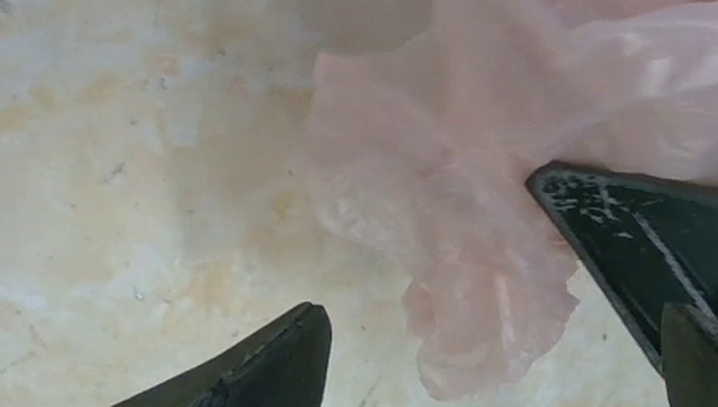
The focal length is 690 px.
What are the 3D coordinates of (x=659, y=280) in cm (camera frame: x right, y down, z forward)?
(9.7, 2.5, 20.9)

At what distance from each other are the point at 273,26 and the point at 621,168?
0.574ft

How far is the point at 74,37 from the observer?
285 millimetres

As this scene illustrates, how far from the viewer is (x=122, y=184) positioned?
0.30 meters

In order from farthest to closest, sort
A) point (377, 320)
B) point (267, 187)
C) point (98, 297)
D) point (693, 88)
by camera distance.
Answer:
point (377, 320) → point (267, 187) → point (98, 297) → point (693, 88)

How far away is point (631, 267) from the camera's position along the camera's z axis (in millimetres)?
212

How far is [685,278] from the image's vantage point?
0.20m

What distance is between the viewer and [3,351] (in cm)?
28.8

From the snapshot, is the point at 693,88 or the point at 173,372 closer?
the point at 693,88

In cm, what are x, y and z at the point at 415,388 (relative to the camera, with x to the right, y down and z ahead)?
(3.3, 10.5, 38.9)

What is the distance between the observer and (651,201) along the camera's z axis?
0.21 m

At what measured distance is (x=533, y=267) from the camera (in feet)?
0.85

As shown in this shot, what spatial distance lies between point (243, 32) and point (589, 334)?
11.90 inches

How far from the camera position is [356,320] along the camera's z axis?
36.3 centimetres

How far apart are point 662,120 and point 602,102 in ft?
0.07

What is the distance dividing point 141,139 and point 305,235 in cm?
8.5

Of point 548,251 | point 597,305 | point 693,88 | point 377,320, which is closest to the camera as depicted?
point 693,88

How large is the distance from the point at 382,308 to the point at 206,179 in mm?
115

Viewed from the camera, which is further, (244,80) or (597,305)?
(597,305)

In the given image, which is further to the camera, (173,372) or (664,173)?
(173,372)

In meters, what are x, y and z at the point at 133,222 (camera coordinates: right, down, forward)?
(-0.090, 0.008, 0.304)

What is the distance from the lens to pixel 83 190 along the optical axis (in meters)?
0.29

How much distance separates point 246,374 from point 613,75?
0.14 m
